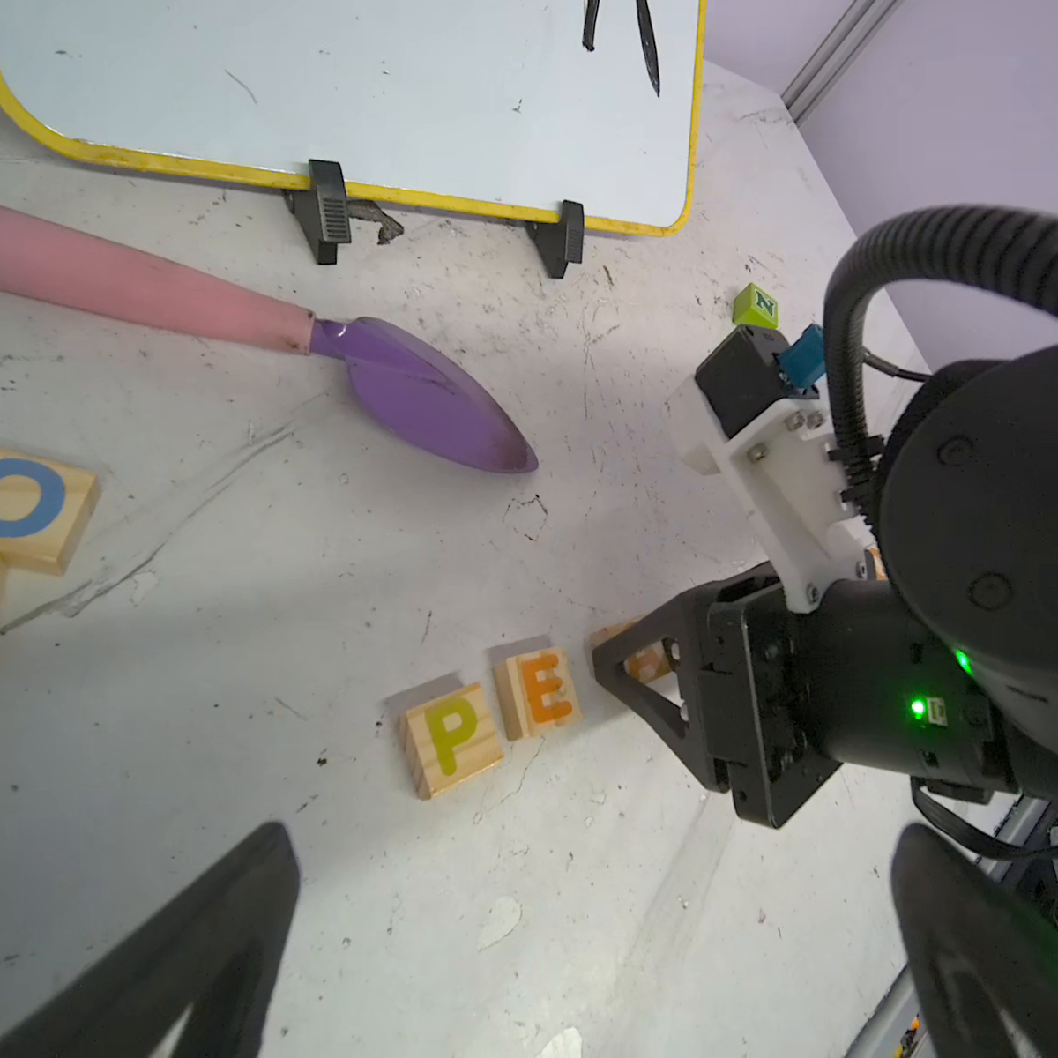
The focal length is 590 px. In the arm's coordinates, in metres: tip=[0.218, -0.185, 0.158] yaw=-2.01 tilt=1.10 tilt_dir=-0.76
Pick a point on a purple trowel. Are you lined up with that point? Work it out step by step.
Purple trowel: at (37, 258)
Where the gripper would land if lowered straight down: (378, 884)
Error right in the image ≈ -0.149 m
Error up in the image ≈ 0.167 m
Image right, in the arm's axes = (cos(yaw), sin(yaw)) = (cos(-2.01), sin(-2.01)) = (-0.425, -0.905)
Image up, in the arm's axes = (-sin(yaw), cos(yaw)) = (0.905, -0.425)
Move = error right × image right + error up × image up = -0.149 × (-0.425, -0.905) + 0.167 × (0.905, -0.425) = (0.214, 0.064) m
Target = tip + move = (0.218, -0.185) + (0.214, 0.064) = (0.432, -0.121) m
Length of the move = √(0.214² + 0.064²) = 0.223 m
Lined up (within 0.02 m)? 0.223 ≥ 0.02, so no
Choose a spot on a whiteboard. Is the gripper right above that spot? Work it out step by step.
Whiteboard: at (460, 104)
Where the gripper would land if lowered straight down: (378, 884)
Error right in the image ≈ -0.035 m, after correcting for the viewing angle (in raw pixels, the point is right of the landing spot)
Error up in the image ≈ 0.315 m
Image right, in the arm's axes = (cos(yaw), sin(yaw)) = (cos(-2.01), sin(-2.01)) = (-0.425, -0.905)
Image up, in the arm's axes = (-sin(yaw), cos(yaw)) = (0.905, -0.425)
Move = error right × image right + error up × image up = -0.035 × (-0.425, -0.905) + 0.315 × (0.905, -0.425) = (0.300, -0.102) m
Target = tip + move = (0.218, -0.185) + (0.300, -0.102) = (0.518, -0.287) m
Length of the move = √(0.300² + (-0.102)²) = 0.317 m
Lined up (within 0.02 m)? 0.317 ≥ 0.02, so no
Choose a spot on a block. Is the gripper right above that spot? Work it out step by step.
Block: at (19, 501)
Where the gripper would land if lowered straight down: (378, 884)
Error right in the image ≈ -0.126 m
Error up in the image ≈ 0.091 m
Image right, in the arm's axes = (cos(yaw), sin(yaw)) = (cos(-2.01), sin(-2.01)) = (-0.425, -0.905)
Image up, in the arm's axes = (-sin(yaw), cos(yaw)) = (0.905, -0.425)
Move = error right × image right + error up × image up = -0.126 × (-0.425, -0.905) + 0.091 × (0.905, -0.425) = (0.136, 0.075) m
Target = tip + move = (0.218, -0.185) + (0.136, 0.075) = (0.354, -0.110) m
Length of the move = √(0.136² + 0.075²) = 0.155 m
Lined up (within 0.02 m)? 0.155 ≥ 0.02, so no
